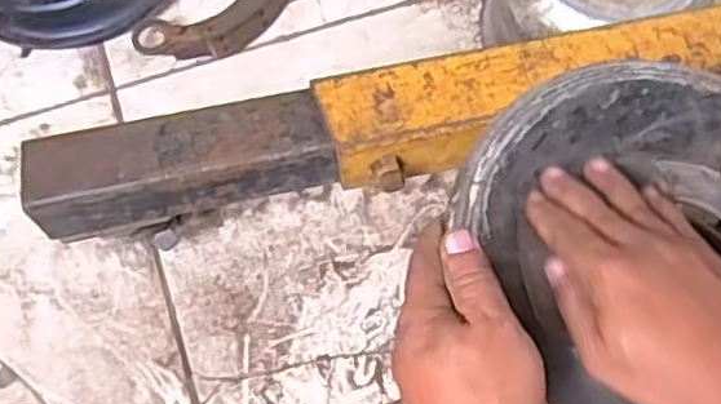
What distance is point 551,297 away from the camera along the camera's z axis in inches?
16.88

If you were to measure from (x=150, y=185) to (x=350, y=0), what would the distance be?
1.172 ft

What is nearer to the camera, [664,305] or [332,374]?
[664,305]

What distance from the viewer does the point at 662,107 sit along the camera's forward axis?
1.627 feet

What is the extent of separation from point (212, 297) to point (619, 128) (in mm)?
417

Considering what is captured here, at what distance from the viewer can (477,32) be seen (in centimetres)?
87.1

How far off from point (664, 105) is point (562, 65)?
0.174 metres

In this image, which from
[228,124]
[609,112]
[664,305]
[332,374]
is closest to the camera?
[664,305]

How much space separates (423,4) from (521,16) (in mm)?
161

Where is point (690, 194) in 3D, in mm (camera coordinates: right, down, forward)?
(193, -4, 467)

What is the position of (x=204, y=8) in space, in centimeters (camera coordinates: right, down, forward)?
(-16.4, -20.8, 89.4)

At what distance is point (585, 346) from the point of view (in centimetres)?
39.4

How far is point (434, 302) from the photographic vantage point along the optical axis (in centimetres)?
40.2

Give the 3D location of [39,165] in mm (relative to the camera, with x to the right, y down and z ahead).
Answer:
(-237, -28, 639)

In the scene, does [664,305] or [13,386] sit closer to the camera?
[664,305]

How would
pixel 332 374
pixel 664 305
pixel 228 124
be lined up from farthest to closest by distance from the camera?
1. pixel 332 374
2. pixel 228 124
3. pixel 664 305

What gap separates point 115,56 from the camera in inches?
34.50

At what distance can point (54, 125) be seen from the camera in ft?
2.778

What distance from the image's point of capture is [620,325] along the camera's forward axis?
14.85 inches

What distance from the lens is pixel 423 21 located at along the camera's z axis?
883 millimetres

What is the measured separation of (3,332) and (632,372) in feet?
1.919

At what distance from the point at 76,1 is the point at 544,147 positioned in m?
0.575

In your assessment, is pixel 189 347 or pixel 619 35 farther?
pixel 189 347
